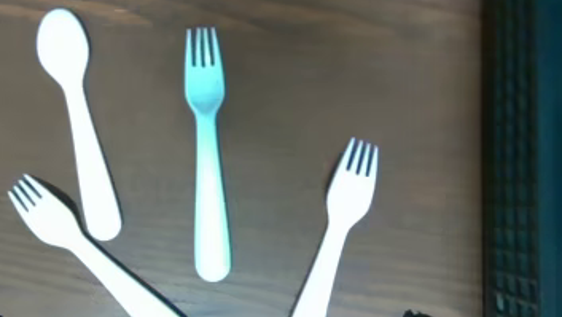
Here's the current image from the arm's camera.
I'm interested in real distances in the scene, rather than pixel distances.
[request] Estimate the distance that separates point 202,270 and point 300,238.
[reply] 64 millimeters.
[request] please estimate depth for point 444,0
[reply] 360 millimeters.
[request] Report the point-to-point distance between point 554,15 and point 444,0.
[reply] 68 millimeters.
